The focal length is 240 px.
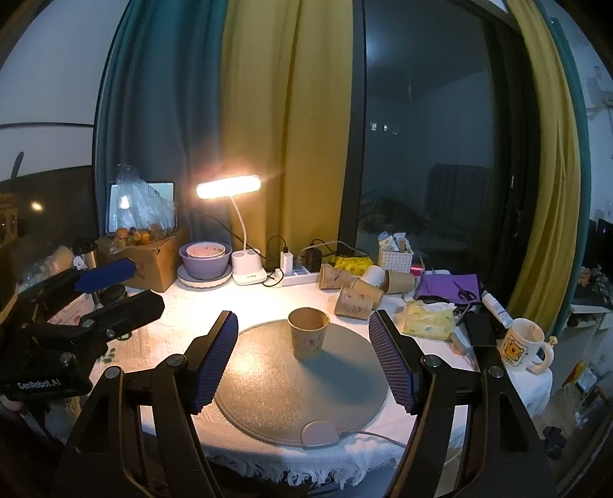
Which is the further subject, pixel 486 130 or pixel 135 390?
pixel 486 130

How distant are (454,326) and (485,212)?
86.6 cm

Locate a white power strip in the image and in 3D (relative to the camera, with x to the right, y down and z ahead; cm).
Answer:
[295,278], at (-2.4, 7.6, 68.9)

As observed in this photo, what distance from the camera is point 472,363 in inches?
13.90

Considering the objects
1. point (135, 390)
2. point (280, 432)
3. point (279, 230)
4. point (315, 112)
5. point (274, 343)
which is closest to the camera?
point (135, 390)

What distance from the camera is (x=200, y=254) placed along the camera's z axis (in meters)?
0.639

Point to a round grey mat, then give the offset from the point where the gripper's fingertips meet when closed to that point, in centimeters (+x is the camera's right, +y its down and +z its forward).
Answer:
[291, 386], offset (-2.2, 18.2, 21.0)

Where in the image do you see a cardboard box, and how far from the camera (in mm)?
(153, 264), 530 mm

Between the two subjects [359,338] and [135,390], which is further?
[359,338]

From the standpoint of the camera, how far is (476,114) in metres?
0.809

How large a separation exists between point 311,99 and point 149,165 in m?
0.563

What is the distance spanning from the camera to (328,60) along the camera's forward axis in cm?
53.0

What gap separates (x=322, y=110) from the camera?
2.028 feet

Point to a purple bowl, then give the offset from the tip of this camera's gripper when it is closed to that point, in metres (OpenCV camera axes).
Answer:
(204, 260), offset (-0.275, -0.014, 0.483)

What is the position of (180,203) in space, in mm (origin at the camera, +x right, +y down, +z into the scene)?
(-410, -160, 698)

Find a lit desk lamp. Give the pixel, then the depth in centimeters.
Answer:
(228, 186), 51.5 centimeters

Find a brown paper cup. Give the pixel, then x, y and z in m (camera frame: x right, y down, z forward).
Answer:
[308, 333], at (0.008, 0.130, 0.365)

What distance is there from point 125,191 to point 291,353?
66.1cm

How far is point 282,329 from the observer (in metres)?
0.484

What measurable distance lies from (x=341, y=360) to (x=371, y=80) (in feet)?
3.123

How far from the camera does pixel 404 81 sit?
73.6 cm

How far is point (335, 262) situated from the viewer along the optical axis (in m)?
0.750

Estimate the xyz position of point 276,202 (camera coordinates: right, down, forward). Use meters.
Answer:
(-0.084, -0.153, 0.710)
